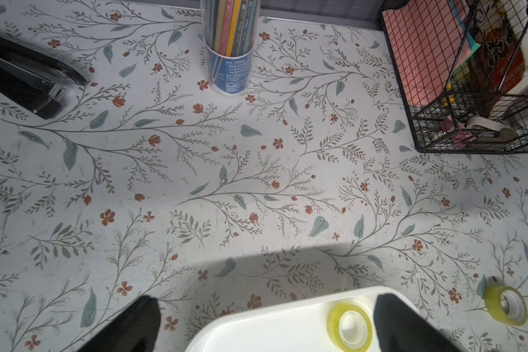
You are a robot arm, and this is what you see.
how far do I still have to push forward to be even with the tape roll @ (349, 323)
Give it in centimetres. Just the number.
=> 11.0
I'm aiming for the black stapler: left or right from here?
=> left
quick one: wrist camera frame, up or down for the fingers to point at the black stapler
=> up
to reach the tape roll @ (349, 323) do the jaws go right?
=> Yes.
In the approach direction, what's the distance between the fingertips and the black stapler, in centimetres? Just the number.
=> 24.4
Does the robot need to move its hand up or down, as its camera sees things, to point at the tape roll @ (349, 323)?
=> down
